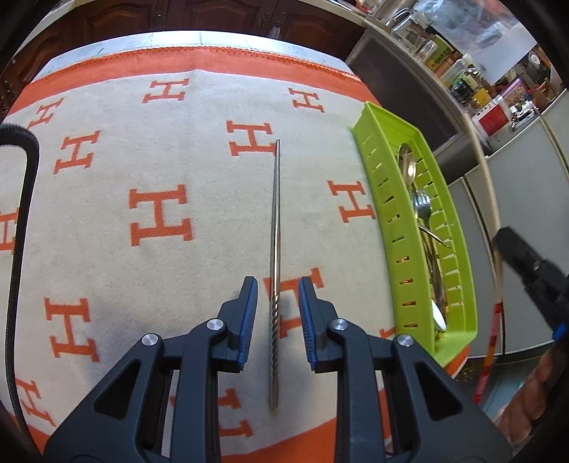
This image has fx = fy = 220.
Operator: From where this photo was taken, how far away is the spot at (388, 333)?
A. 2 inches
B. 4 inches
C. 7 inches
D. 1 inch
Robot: C
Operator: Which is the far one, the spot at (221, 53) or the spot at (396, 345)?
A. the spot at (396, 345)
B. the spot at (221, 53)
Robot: B
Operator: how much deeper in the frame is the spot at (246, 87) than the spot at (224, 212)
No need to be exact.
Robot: 3 inches
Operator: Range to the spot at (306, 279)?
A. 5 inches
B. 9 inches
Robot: A
